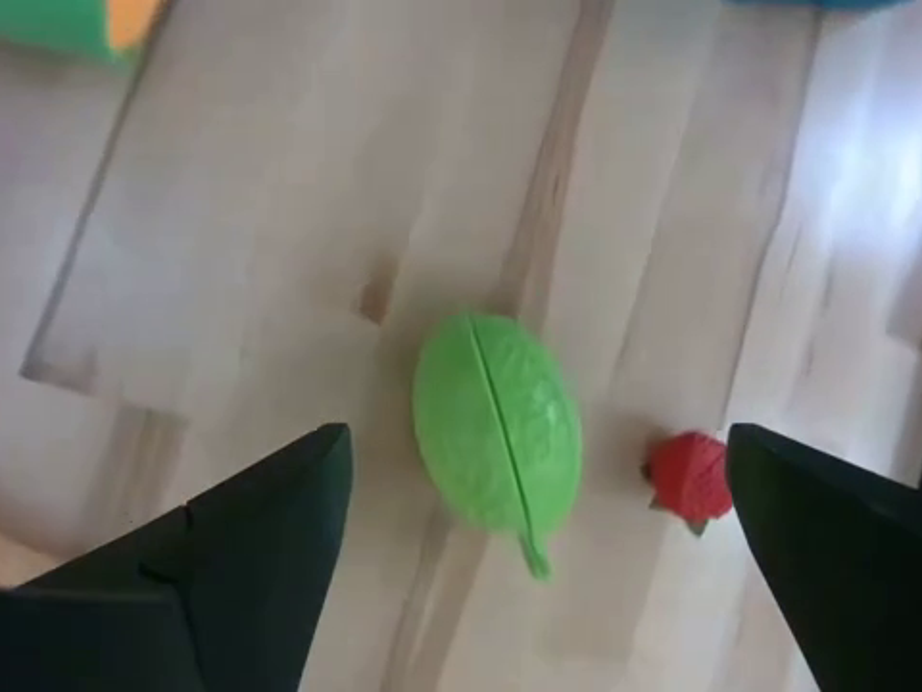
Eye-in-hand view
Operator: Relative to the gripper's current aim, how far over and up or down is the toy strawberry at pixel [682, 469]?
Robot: 2.1 inches right, then 2.5 inches down.
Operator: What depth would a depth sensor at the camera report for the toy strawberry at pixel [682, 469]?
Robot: 8.6 inches.
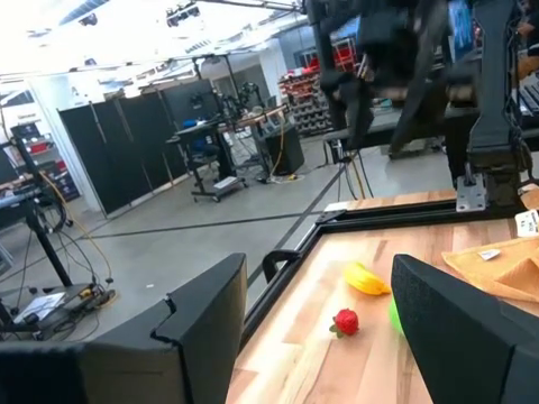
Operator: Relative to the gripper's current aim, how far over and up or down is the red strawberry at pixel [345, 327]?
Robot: 2.7 inches right, then 10.5 inches down.
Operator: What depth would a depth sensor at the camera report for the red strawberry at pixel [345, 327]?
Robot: 19.4 inches.
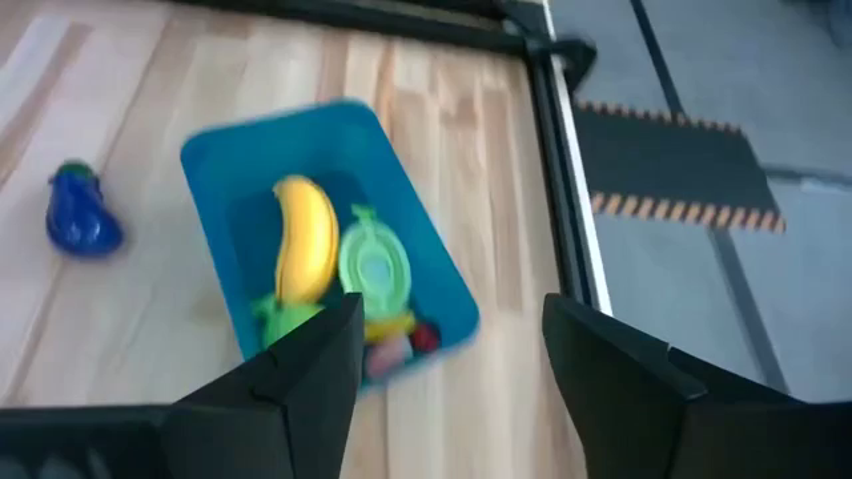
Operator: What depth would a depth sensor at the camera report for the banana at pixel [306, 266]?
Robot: 11.2 inches.
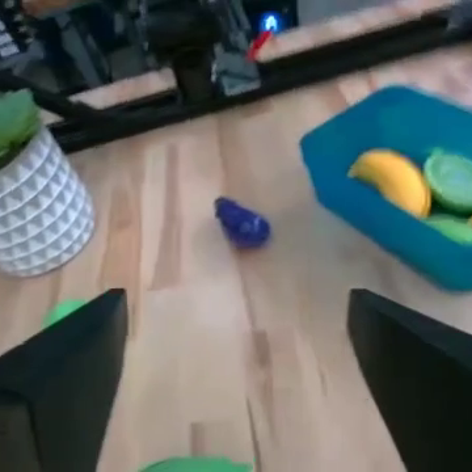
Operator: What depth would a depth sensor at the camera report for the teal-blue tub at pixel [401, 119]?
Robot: 16.6 inches.
